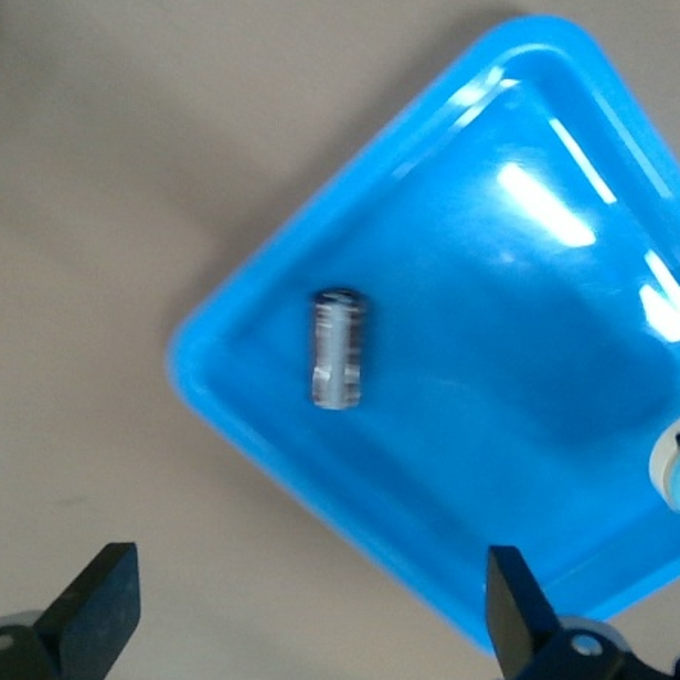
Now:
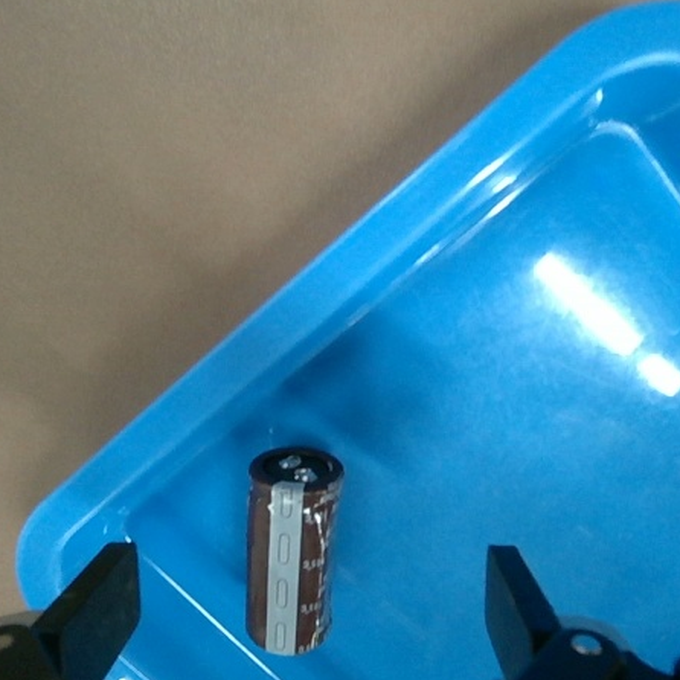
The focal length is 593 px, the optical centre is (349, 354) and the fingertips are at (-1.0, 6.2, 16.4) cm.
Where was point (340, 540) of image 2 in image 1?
[365, 345]
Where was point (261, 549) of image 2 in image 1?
[317, 344]
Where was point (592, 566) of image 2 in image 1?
[517, 345]
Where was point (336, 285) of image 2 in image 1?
[360, 182]
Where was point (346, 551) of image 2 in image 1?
[370, 352]
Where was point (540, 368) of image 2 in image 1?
[481, 231]
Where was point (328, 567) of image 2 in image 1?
[359, 354]
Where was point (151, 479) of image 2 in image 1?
[244, 310]
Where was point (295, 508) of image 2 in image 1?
[337, 317]
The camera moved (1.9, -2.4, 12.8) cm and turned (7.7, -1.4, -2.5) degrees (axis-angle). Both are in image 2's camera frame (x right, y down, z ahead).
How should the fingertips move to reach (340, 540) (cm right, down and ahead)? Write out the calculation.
Match in image 1: (365, 345)
Lens distortion: small
Without the rotation = (365, 345) rotated by (-7.7, 1.4, 2.5) degrees = (378, 426)
Parallax in y = 426 - 540 = -114 px
Pixels from centre = 426 - 354 = 72 px
Depth = (focal length × move down - pixels from centre × move ahead) / parallax = (593 × (-2.4) - 72 × 12.8) / (-114) = (-1423.2 - 921.6) / (-114) = -2344.8 / (-114) = 20.6 cm
Right of the camera = (x - centre x) × depth / focal length = (340 - 349) × 20.6 / 593 = -0.3 cm
Down from the camera = (y - centre y) × depth / focal length = (540 - 354) × 20.6 / 593 = 6.5 cm
Offset = (right, down, depth) - fingertips = (-0.3, 6.5, 20.6) - (-1.0, 6.2, 16.4) = (0.7, 0.3, 4.2) cm
If I closed now, would that point be between the fingertips? no
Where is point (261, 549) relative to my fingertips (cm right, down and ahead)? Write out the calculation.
Match in image 1: (317, 344)
Lens distortion: small
Without the rotation = (317, 344) rotated by (-7.7, 1.4, 2.5) degrees = (330, 423)
Parallax in y = 423 - 549 = -126 px
Pixels from centre = 423 - 354 = 69 px
Depth = (focal length × move down - pixels from centre × move ahead) / parallax = (593 × (-2.4) - 69 × 12.8) / (-126) = (-1423.2 - 883.2) / (-126) = -2306.4 / (-126) = 18.3 cm
Right of the camera = (x - centre x) × depth / focal length = (261 - 349) × 18.3 / 593 = -2.7 cm
Down from the camera = (y - centre y) × depth / focal length = (549 - 354) × 18.3 / 593 = 6.0 cm
Offset = (right, down, depth) - fingertips = (-2.7, 6.0, 18.3) - (-1.0, 6.2, 16.4) = (-1.7, -0.2, 1.9) cm
If I closed now, would that point be between the fingertips? no
